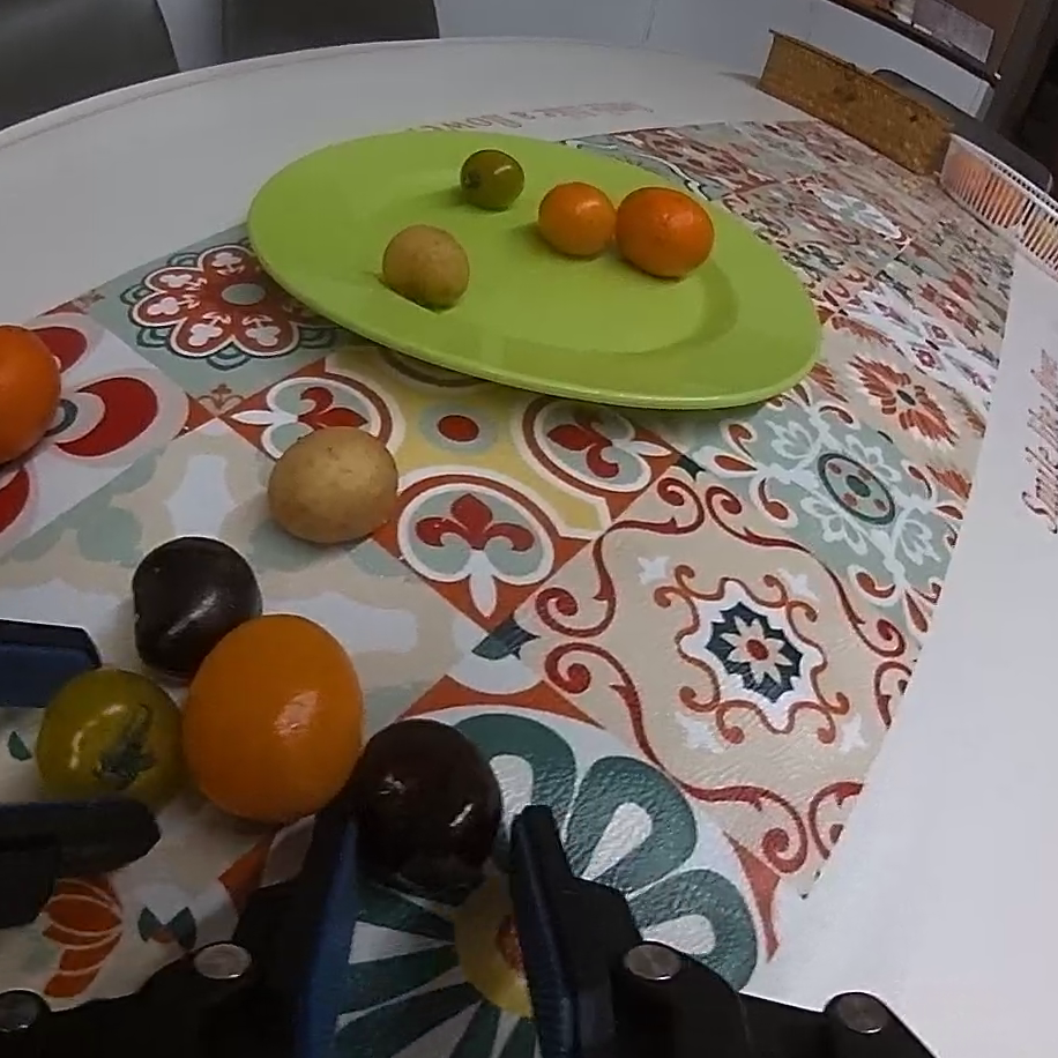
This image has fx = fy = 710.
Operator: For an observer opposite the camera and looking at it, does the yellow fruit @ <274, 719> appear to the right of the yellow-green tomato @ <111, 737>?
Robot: no
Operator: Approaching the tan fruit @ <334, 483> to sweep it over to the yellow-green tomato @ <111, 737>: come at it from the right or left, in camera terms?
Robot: right
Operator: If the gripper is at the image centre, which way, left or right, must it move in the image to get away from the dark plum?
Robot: right
